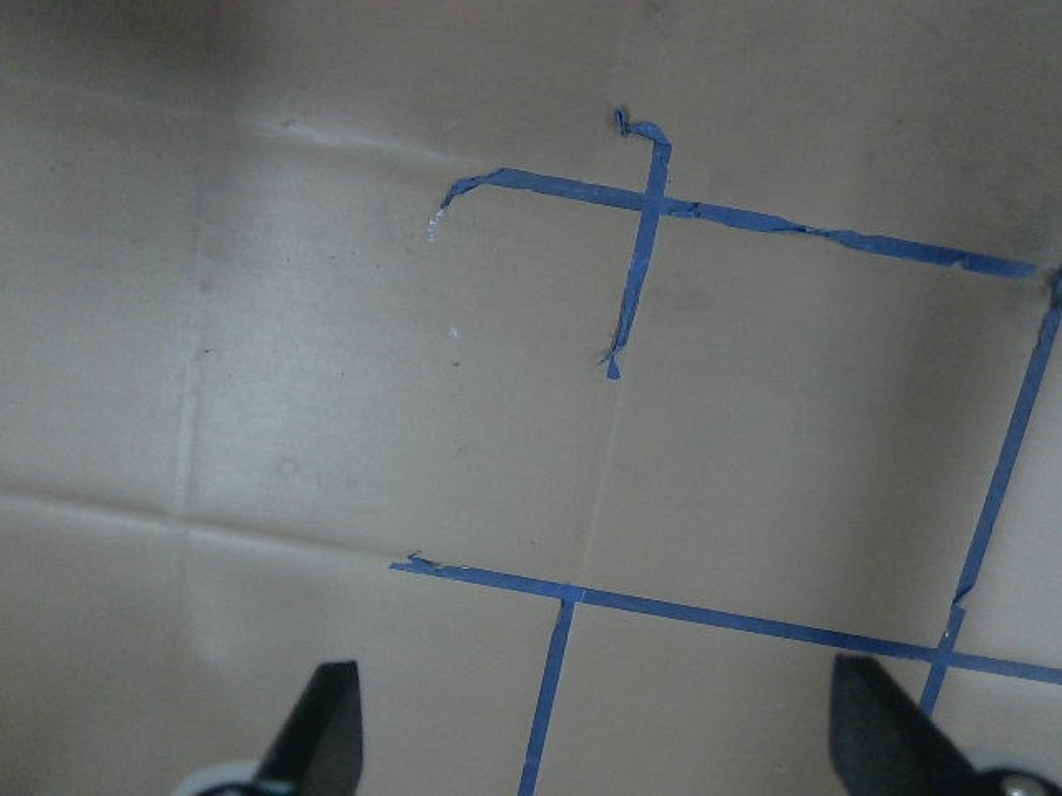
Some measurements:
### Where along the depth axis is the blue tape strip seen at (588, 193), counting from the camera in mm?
431

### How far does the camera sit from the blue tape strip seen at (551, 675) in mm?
495

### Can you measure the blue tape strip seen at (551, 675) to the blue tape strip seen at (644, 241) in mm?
278

